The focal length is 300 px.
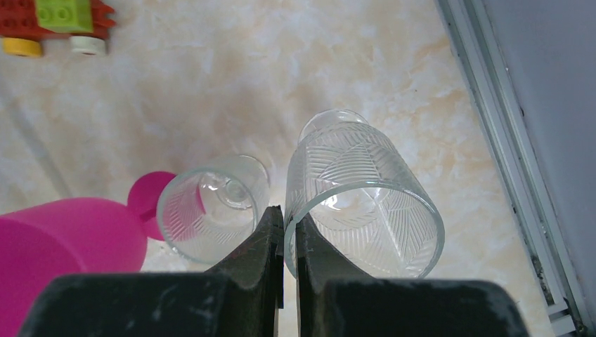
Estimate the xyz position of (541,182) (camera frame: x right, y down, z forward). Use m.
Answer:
(0.259, 0.013, 0.320)

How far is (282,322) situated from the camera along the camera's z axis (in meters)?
0.335

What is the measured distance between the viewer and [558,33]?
257 mm

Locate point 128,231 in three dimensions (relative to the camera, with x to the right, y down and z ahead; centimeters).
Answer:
(-11.2, 4.0, 20.0)

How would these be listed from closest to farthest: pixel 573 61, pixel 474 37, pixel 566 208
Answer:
pixel 573 61, pixel 474 37, pixel 566 208

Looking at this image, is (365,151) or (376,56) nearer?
(365,151)

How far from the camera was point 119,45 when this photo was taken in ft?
0.958

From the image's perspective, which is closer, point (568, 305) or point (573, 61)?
point (573, 61)

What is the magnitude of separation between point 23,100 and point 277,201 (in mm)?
276

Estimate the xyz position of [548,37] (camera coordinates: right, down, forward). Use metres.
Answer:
(0.222, -0.118, 0.266)

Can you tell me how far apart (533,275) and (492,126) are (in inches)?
6.59

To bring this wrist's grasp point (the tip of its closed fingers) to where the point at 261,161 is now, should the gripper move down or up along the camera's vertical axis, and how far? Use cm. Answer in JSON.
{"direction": "up", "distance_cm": 3.0}

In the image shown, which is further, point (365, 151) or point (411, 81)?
point (411, 81)

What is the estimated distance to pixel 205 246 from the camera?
0.732 ft

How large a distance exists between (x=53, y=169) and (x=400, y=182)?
13.92 inches

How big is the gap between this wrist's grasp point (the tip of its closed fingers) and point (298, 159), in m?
0.027

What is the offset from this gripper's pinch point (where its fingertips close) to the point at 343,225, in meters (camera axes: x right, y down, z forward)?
(0.029, 0.010, 0.019)

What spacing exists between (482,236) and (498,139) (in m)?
0.102

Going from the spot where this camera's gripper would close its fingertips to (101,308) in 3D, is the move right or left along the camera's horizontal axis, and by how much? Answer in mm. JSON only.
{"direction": "left", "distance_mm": 17}

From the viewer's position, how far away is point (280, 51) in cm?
29.0

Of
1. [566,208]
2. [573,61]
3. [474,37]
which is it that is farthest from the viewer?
[566,208]

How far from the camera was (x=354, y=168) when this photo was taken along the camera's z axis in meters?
0.129

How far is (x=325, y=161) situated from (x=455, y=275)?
0.268m

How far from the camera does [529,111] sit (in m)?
0.313

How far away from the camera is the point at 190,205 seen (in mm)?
229

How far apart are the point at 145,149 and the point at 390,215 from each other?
256mm

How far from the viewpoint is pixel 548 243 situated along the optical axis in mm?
327
